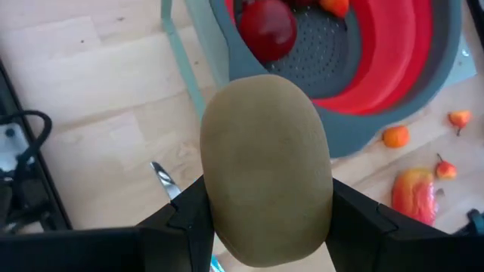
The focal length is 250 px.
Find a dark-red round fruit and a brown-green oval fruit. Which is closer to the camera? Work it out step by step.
Dark-red round fruit: at (266, 27), depth ~ 19.0 cm
Brown-green oval fruit: at (266, 174), depth ~ 7.4 cm
Compare the depths: 7.4 < 19.0
Answer: brown-green oval fruit
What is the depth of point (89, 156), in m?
0.318
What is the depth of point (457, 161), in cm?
49.9
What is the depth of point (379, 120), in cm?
16.5
